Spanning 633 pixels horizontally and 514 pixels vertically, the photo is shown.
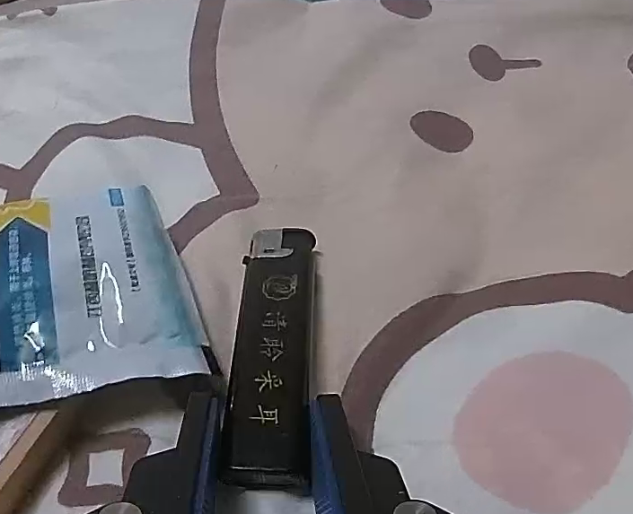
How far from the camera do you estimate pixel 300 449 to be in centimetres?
11.1

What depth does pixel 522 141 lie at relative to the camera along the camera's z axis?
0.20 m

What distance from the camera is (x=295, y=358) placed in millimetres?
127

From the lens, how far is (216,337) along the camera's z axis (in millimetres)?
142

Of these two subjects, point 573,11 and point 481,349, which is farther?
point 573,11

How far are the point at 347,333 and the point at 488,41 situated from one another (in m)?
0.17

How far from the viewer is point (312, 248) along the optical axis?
157 millimetres

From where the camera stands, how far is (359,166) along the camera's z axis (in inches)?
7.56

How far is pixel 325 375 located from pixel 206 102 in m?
0.13

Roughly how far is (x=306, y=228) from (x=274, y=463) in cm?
8.1

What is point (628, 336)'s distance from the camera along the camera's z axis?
0.13 m

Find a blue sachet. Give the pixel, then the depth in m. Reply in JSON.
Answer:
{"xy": [18, 300], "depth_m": 0.118}

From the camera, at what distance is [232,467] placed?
107 millimetres

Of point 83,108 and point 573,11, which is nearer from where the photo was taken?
point 83,108

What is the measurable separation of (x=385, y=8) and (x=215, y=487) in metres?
0.22

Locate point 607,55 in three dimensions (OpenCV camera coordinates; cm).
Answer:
(13.9, -9.5, 22.4)

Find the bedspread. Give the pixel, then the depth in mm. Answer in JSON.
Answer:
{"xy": [575, 282], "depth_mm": 144}

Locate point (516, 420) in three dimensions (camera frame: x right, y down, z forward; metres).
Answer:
(0.046, 0.036, 0.116)

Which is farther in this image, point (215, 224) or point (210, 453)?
point (215, 224)
